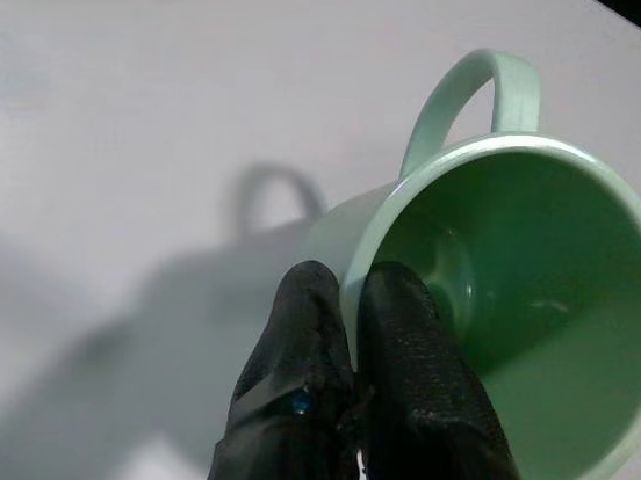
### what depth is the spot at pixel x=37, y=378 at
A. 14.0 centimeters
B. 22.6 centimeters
A. 14.0 centimeters

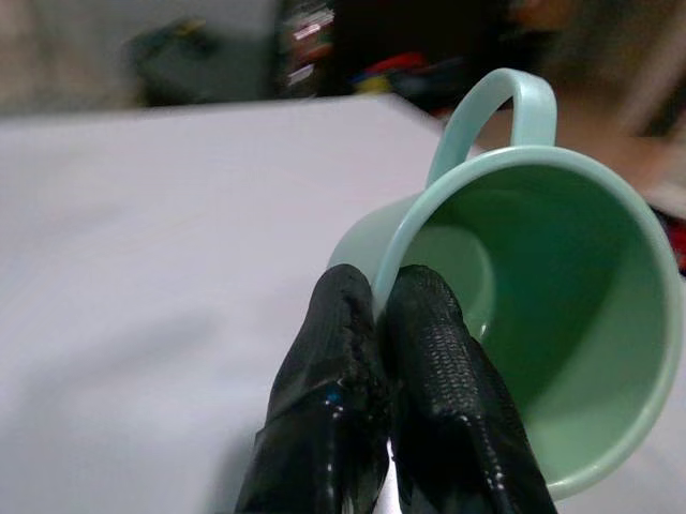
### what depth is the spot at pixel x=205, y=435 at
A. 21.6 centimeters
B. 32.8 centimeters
A. 21.6 centimeters

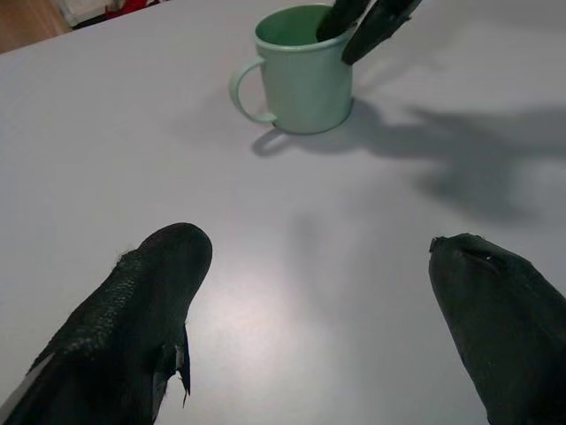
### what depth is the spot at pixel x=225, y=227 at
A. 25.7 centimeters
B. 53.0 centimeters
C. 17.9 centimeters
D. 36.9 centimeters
A. 25.7 centimeters

